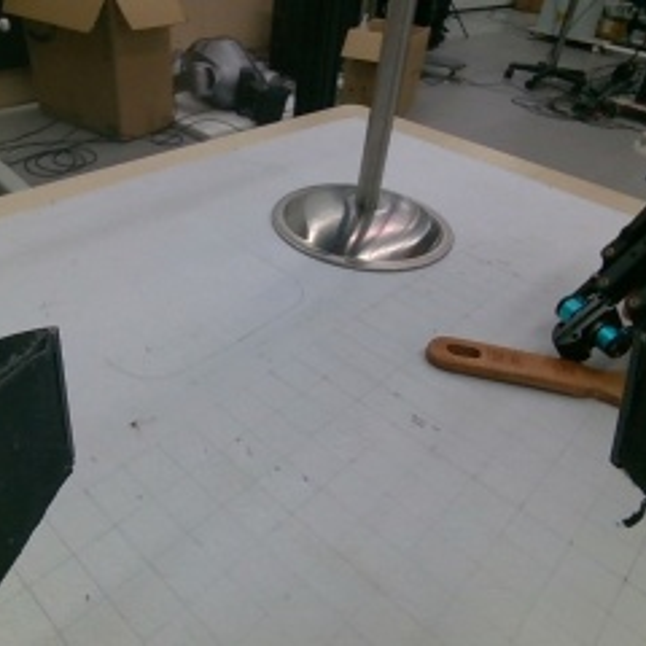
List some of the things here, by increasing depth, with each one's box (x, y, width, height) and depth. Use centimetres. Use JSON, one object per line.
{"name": "metal pole stand", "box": [272, 0, 180, 272], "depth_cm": 47.2}
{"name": "cardboard box", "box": [5, 0, 181, 140], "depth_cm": 217.8}
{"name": "cardboard box", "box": [339, 19, 89, 97], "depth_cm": 261.6}
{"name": "black office chair", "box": [503, 0, 84, 92], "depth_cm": 345.2}

